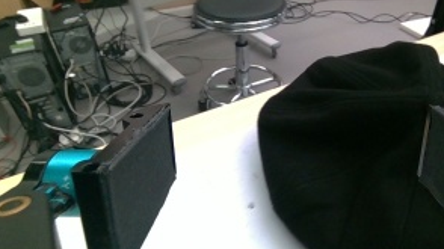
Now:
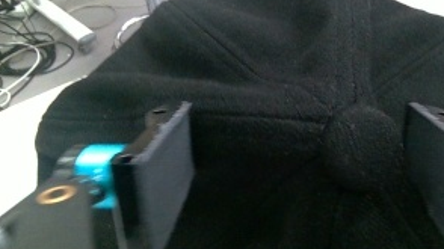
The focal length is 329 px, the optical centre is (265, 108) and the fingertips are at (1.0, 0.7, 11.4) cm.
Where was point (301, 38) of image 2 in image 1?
[405, 76]
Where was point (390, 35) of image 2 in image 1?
out of view
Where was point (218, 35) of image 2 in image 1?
[359, 75]
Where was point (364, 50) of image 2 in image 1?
[440, 80]
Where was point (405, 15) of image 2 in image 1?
out of view
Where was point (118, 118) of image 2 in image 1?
[309, 108]
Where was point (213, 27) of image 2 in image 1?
[357, 71]
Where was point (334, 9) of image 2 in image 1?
[423, 63]
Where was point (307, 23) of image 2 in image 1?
[408, 69]
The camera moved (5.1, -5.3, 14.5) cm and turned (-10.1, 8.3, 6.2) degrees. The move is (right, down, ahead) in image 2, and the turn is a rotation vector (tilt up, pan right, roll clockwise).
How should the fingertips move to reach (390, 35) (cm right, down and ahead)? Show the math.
In image 1: out of view, so can't triangulate
Estimated depth ≈ 14.8 cm
Right of the camera = (x − centre x) × depth ÷ focal length = (390 − 265) × 14.8 ÷ 329 = 5.6 cm
Down from the camera = (y − centre y) × depth ÷ focal length = (35 − 108) × 14.8 ÷ 329 = -3.3 cm
From the fingertips = (right, down, depth) − fingertips = (5.6, -3.3, 14.8) − (1.0, 0.7, 11.4) = (4.6, -4.0, 3.4) cm
Between the fingers? no
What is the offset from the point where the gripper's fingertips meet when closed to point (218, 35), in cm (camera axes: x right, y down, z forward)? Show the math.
In image 1: (359, 75)
Lens distortion: small
Corrected for the turn = (359, 75) rotated by (10.1, -8.3, -6.2) degrees = (304, 9)
Disparity in x = 304 − 218 = 86 px
Pixels from centre = 304 − 265 = 39 px
Depth = (focal length × move right − pixels from centre × move ahead) ÷ disparity = (329 × 5.1 − 39 × 14.5) ÷ 86 = (1677.9 − 565.5) ÷ 86 = 1112.4 ÷ 86 = 12.9 cm
Right of the camera = (x − centre x) × depth ÷ focal length = (218 − 265) × 12.9 ÷ 329 = -1.8 cm
Down from the camera = (y − centre y) × depth ÷ focal length = (35 − 108) × 12.9 ÷ 329 = -2.9 cm
From the fingertips = (right, down, depth) − fingertips = (-1.8, -2.9, 12.9) − (1.0, 0.7, 11.4) = (-2.8, -3.6, 1.5) cm
Between the fingers? no
